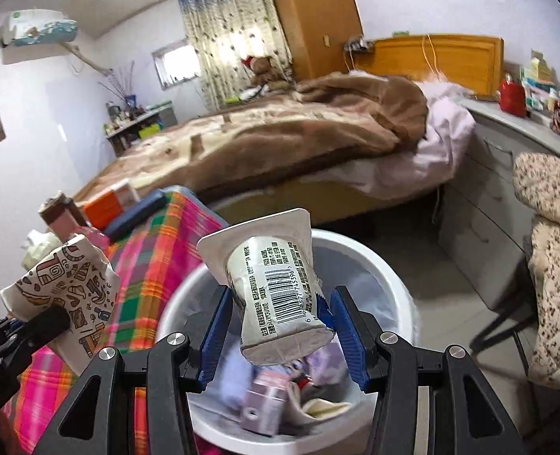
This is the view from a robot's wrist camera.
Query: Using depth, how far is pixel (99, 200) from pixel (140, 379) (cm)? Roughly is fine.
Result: About 51 centimetres.
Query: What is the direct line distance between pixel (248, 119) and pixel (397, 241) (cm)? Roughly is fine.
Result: About 97 centimetres.
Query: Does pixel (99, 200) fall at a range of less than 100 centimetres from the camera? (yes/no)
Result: Yes.
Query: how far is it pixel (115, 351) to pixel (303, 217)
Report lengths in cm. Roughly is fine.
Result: About 10 centimetres.
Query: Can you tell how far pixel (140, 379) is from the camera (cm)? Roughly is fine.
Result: About 6 centimetres.
